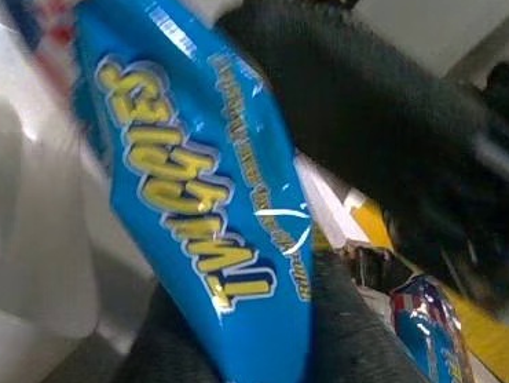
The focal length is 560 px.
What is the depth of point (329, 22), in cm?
10.1
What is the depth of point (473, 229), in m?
0.114
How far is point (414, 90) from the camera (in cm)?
10.2
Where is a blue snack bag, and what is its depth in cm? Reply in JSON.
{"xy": [183, 126], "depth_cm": 7.4}
